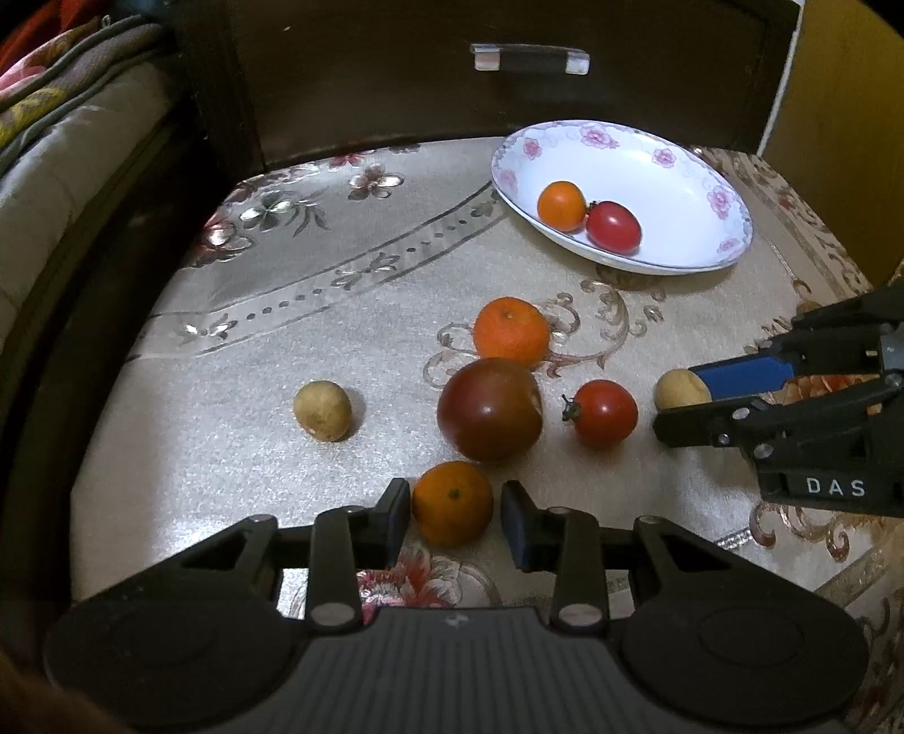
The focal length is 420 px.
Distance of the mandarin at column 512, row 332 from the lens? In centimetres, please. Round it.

18 cm

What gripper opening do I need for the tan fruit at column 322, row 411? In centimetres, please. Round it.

3 cm

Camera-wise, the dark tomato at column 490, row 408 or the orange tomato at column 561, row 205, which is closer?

the dark tomato

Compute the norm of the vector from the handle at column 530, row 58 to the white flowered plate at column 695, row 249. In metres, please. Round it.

0.19 m

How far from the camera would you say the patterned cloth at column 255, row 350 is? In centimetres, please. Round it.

21 cm

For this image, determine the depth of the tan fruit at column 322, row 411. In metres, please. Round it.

0.17 m

